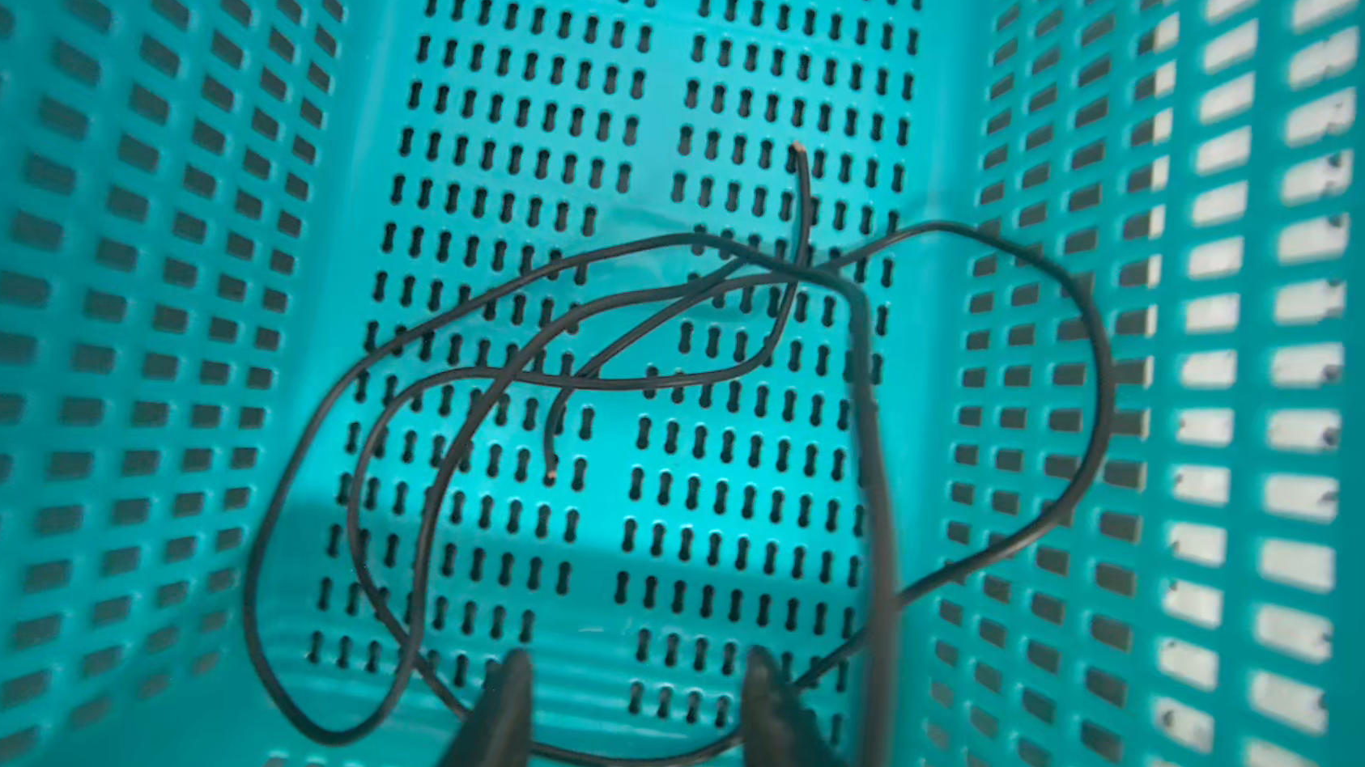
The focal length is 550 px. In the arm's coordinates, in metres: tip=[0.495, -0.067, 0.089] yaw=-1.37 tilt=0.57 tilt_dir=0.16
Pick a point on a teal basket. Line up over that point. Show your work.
Teal basket: at (235, 131)
Going straight down, the gripper lands at: (623, 574)
Gap right in the image ≈ -0.098 m
Gap up in the image ≈ 0.114 m
Image right, in the arm's axes = (cos(yaw), sin(yaw)) = (cos(-1.37), sin(-1.37)) = (0.199, -0.980)
Image up, in the arm's axes = (-sin(yaw), cos(yaw)) = (0.980, 0.199)
Move = gap right · image right + gap up · image up = -0.098 · (0.199, -0.980) + 0.114 · (0.980, 0.199) = (0.092, 0.119) m
New position = tip + move = (0.495, -0.067) + (0.092, 0.119) = (0.587, 0.052) m
Length of the move = √(0.092² + 0.119²) = 0.150 m
Lined up to begin with (within 0.02 m)? 0.150 ≥ 0.02, so no
